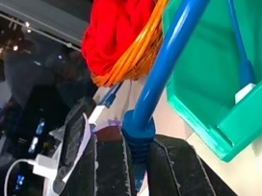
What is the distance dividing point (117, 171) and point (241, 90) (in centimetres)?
25.1

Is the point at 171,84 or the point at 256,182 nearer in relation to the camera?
the point at 256,182

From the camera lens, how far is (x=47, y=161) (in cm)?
74.3

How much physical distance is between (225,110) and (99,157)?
249 mm

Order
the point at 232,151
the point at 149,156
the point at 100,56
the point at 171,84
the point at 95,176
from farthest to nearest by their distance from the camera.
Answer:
the point at 100,56 → the point at 171,84 → the point at 232,151 → the point at 149,156 → the point at 95,176

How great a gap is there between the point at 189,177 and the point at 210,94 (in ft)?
0.82

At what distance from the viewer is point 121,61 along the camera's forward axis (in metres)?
0.43

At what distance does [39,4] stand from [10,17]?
0.357ft

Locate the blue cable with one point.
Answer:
(191,10)

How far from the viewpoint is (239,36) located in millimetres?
337

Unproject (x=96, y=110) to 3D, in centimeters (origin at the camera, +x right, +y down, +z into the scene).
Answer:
(-5.3, 1.9, 58.1)

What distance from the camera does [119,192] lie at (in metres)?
0.07

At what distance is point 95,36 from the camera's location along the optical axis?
1.791ft

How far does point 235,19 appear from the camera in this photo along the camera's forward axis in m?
0.34

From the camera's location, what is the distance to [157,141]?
3.79 inches

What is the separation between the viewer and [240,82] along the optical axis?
33.3cm

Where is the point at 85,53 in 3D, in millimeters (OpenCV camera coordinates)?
(-66, -64, 554)

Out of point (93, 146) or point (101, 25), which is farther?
point (101, 25)
